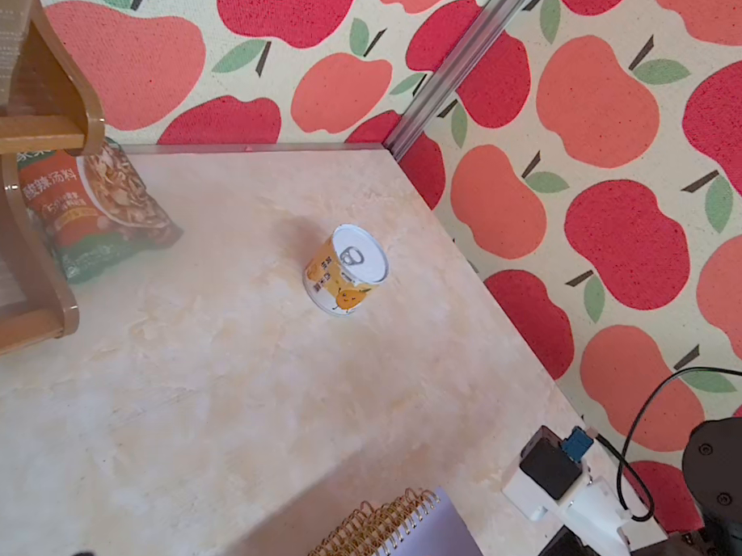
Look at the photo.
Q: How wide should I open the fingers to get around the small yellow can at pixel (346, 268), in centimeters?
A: That'd be about 9.3 centimeters.
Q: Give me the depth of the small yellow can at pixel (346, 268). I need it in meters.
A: Roughly 0.559 meters.
